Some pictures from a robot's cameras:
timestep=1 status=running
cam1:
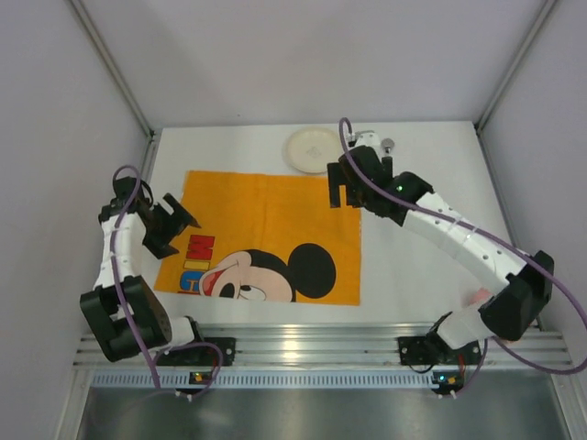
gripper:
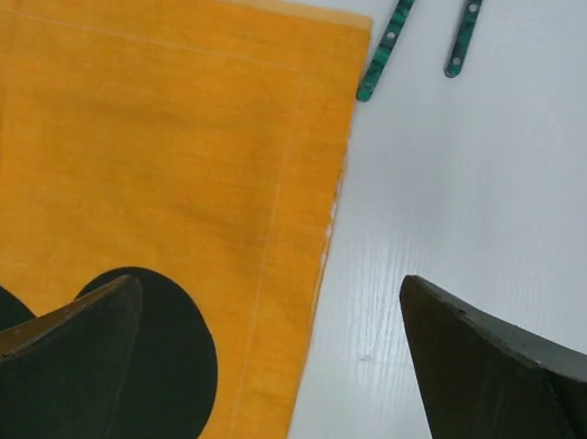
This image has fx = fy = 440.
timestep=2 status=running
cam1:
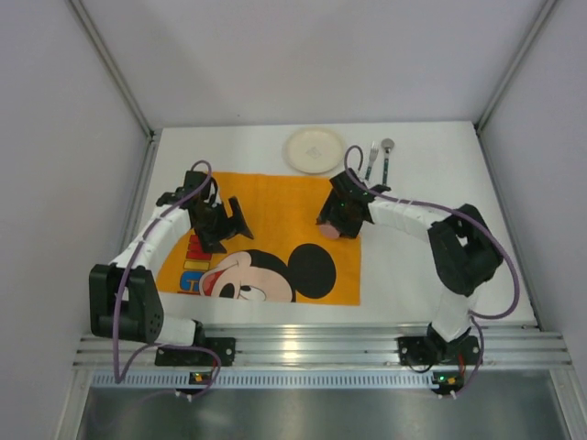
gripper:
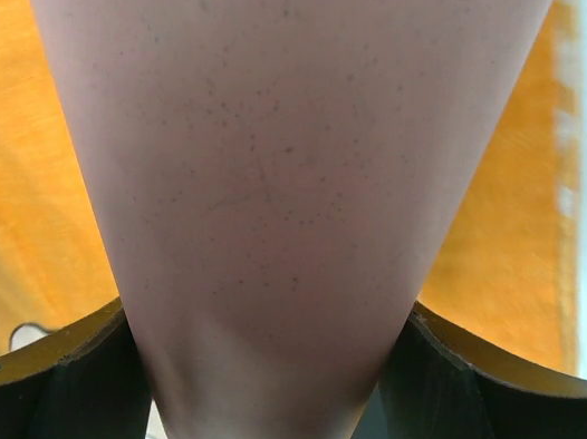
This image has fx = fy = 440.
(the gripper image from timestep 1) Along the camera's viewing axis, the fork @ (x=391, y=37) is 36 cm out.
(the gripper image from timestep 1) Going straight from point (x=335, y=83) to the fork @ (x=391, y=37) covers 6 cm.
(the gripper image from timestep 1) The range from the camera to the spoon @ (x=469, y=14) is 36 cm.
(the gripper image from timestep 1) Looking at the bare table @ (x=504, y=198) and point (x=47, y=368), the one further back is the bare table @ (x=504, y=198).
